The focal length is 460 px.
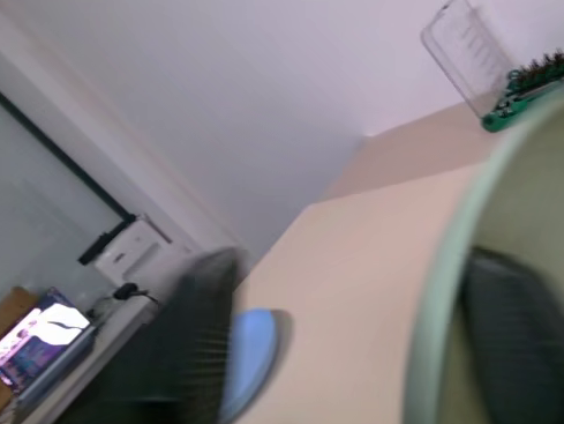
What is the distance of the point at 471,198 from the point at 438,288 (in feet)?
0.07

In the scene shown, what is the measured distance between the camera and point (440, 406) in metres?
0.08

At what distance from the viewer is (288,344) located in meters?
0.55

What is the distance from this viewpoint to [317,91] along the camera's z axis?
3.024 ft

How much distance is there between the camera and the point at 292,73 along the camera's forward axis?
92.4 centimetres

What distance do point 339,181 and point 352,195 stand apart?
0.393 ft

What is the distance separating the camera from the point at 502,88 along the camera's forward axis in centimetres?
66.6

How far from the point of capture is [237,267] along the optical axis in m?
0.10

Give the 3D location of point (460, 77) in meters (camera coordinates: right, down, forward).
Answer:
(0.256, -0.191, 0.648)

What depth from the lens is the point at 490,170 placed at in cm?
9.2

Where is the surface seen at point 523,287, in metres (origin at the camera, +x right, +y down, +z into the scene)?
(0.041, 0.013, 0.074)

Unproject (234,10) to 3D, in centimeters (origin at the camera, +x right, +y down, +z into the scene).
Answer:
(-8.9, -38.3, 88.8)

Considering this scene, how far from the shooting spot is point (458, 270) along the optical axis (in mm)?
84

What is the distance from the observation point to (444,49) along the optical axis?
0.64m

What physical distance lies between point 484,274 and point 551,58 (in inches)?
26.69

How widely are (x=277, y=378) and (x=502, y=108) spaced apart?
0.46m
